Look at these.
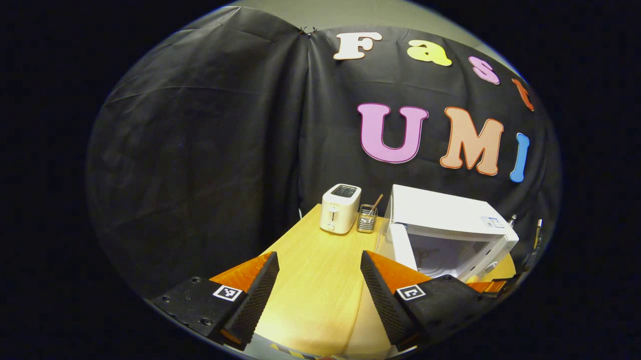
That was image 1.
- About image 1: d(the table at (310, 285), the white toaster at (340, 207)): 288 mm
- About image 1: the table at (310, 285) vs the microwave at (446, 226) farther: the table
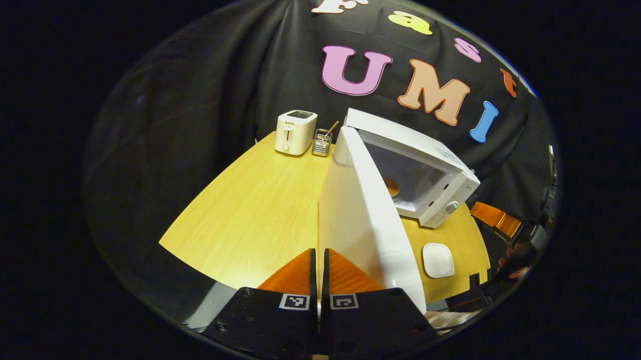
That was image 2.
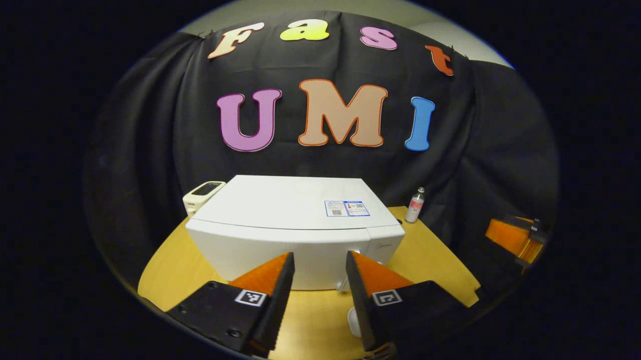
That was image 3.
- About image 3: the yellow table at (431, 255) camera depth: 411 mm
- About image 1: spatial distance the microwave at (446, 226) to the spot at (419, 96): 638 mm
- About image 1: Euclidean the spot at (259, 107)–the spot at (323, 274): 702 mm
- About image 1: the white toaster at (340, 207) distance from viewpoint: 508 mm
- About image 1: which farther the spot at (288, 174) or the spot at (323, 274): the spot at (288, 174)
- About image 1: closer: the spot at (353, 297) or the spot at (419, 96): the spot at (353, 297)
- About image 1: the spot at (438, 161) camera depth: 565 mm
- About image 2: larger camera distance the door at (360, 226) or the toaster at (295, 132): the toaster
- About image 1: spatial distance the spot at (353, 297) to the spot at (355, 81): 986 mm
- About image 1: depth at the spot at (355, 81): 670 mm
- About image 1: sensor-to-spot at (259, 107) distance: 557 mm
